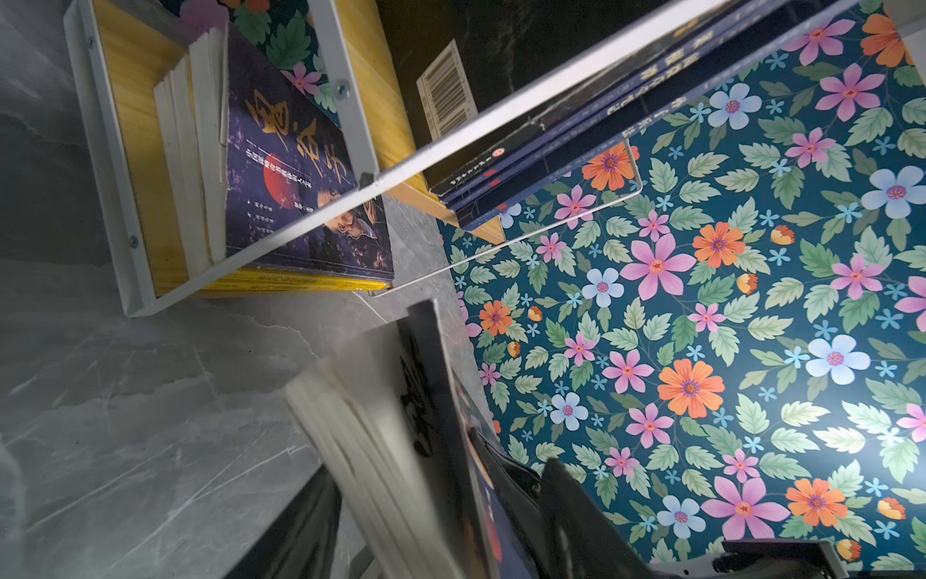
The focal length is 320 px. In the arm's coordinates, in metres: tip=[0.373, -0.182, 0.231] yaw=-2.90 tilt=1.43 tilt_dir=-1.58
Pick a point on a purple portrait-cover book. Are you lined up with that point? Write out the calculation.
Purple portrait-cover book: pixel (291, 173)
Going straight down, the gripper lands at: (74, 562)
Error right in the picture: about -0.049 m (as if seen from straight overhead; perspective puts the point's pixel right of the landing spot)
Error up in the picture: about 0.223 m
Picture right, in the arm's axes = (cos(yaw), sin(yaw)) = (cos(-2.90), sin(-2.90)) = (-0.971, -0.239)
Picture up, in the arm's axes = (-sin(yaw), cos(yaw)) = (0.239, -0.971)
Move = error right * picture right + error up * picture up = -0.049 * (-0.971, -0.239) + 0.223 * (0.239, -0.971) = (0.101, -0.205) m
New position = tip + move = (0.373, -0.182) + (0.101, -0.205) = (0.474, -0.387) m
Distance to move = sqrt(0.101^2 + (-0.205)^2) = 0.229 m
Lined up (within 0.02 m)? 0.229 >= 0.02, so no
